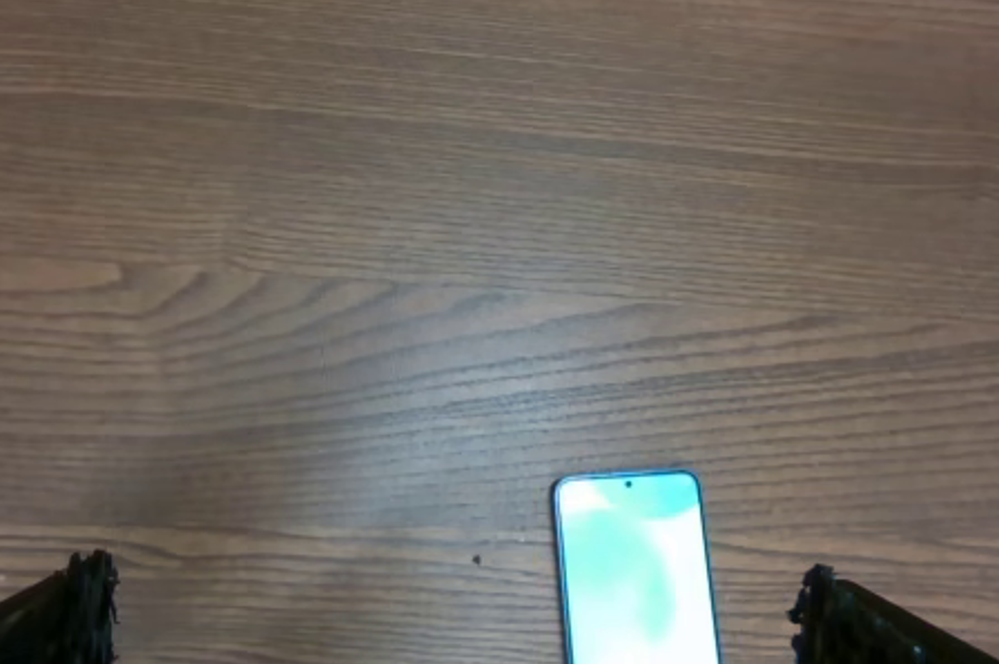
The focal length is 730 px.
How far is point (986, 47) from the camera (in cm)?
45.6
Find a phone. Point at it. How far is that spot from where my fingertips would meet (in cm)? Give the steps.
Where the fingertips would meet: at (456, 610), depth ≈ 9.5 cm
Phone: at (632, 549), depth ≈ 34.9 cm
Forward = object depth − fingertip depth = 34.9 − 9.5 = 25.4 cm
Right of the fingertips ≈ 8.2 cm
Down from the fingertips ≈ 6.0 cm
Total distance = √(forward² + right² + down²) = √(25.4² + 8.2² + 6.0²) = 27.4 cm
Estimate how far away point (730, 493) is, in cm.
37.2
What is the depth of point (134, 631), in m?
0.316
